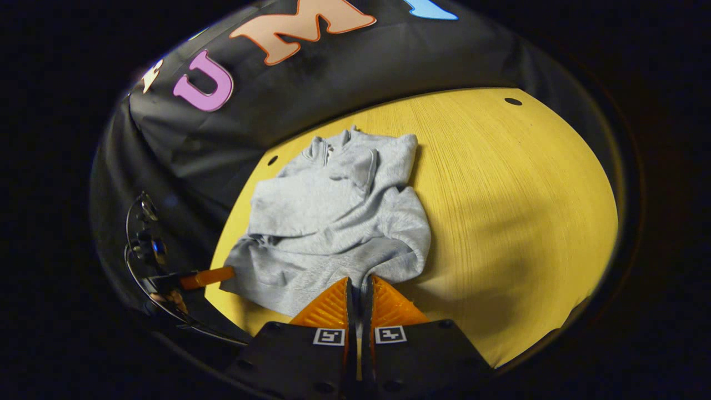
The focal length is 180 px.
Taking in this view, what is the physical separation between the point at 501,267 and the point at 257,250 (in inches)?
15.51

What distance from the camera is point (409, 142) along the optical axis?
28.7 centimetres

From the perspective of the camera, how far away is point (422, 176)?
0.940ft

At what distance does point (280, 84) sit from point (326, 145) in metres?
0.277

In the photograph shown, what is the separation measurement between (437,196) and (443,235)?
0.072 m

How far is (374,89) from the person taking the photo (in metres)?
0.411

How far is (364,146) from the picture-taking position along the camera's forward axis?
355 millimetres

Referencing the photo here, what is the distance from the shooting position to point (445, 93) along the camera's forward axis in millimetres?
410

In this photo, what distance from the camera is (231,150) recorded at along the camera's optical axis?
1.841 ft

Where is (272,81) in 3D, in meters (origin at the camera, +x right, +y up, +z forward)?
(-0.248, 0.411, 0.361)

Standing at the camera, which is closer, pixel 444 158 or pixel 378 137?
pixel 444 158

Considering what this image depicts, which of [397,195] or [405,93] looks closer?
[397,195]

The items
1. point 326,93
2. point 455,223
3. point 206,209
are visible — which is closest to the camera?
point 455,223

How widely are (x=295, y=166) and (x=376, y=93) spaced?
1.121ft

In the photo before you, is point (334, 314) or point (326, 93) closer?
point (334, 314)

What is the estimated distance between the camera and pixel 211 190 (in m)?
0.670

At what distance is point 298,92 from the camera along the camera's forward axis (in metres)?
0.415

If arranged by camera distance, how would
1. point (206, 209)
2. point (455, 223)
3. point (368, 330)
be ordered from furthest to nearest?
point (206, 209)
point (455, 223)
point (368, 330)

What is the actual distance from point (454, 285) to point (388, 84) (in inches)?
21.26

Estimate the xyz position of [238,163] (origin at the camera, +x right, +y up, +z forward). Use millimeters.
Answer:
(-508, 203, 626)

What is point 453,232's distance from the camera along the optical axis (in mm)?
212

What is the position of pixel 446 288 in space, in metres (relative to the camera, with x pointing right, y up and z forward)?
(0.109, -0.115, 0.173)

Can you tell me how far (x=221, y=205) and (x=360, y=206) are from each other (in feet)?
2.907
